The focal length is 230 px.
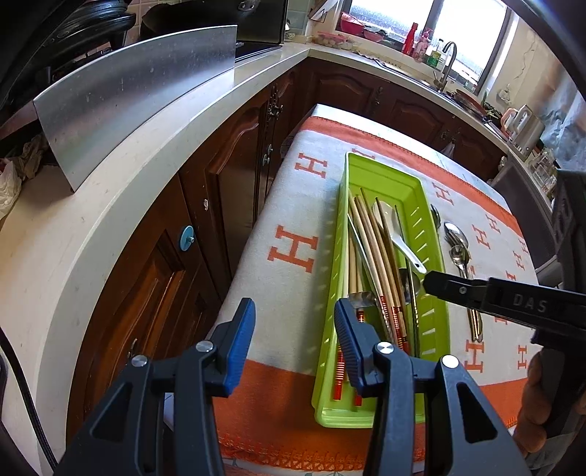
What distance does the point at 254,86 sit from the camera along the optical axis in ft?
0.980

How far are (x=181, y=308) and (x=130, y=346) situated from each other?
142 millimetres

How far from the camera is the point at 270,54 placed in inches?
16.60

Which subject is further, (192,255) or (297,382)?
(192,255)

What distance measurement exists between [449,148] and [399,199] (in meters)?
0.880

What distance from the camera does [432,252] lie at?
0.718ft

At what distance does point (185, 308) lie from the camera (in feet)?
1.158

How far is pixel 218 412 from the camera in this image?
14.1 cm

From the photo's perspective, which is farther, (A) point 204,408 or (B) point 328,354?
(B) point 328,354

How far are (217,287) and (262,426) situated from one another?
1.374 ft

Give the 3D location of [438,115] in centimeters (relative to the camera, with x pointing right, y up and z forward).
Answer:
(65.9, 59.2, 71.6)

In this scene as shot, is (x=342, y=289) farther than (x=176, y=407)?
Yes

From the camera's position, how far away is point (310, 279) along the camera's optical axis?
0.727 ft

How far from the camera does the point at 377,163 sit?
0.919ft

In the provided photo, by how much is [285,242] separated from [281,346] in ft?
0.351

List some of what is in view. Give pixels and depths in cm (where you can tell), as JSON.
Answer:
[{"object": "white countertop", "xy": [147, 176], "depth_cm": 14.4}, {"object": "green tray", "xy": [429, 205]}, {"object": "steel splash panel", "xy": [139, 99], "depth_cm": 14.7}]

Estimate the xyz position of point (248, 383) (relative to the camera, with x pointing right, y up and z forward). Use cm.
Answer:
(-3.5, -11.2, 16.0)

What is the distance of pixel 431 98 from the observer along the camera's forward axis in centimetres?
66.1
